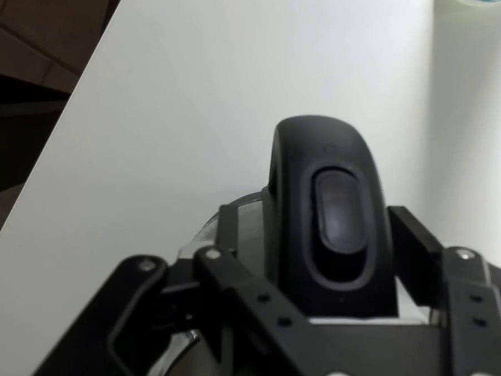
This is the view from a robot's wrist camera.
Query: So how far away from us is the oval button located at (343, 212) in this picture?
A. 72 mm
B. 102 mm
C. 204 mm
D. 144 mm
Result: D.
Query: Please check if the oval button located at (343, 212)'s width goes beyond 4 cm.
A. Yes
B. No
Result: B.
